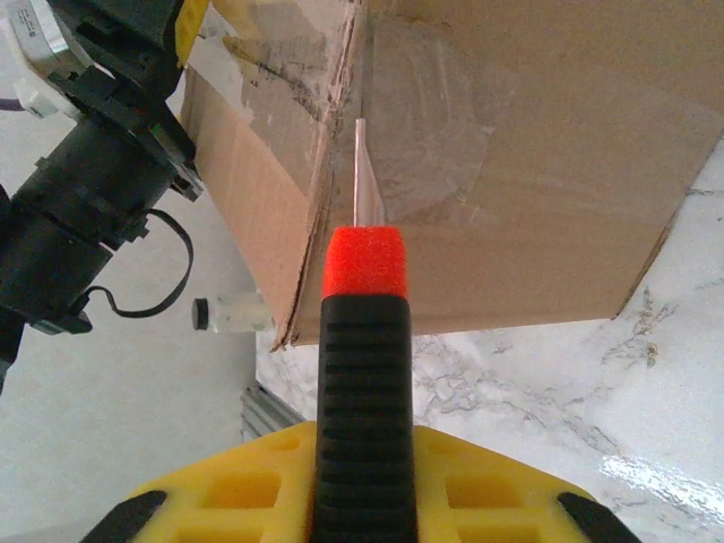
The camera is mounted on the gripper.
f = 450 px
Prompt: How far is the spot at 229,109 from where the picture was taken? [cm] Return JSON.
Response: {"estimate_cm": 19.2}

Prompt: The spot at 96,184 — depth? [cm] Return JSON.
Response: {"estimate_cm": 23.3}

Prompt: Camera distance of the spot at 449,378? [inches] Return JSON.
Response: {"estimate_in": 12.3}

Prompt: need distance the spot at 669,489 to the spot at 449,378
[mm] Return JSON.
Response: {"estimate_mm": 142}

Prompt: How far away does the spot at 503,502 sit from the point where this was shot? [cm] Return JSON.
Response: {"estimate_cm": 7.4}

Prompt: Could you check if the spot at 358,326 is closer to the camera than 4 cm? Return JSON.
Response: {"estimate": false}

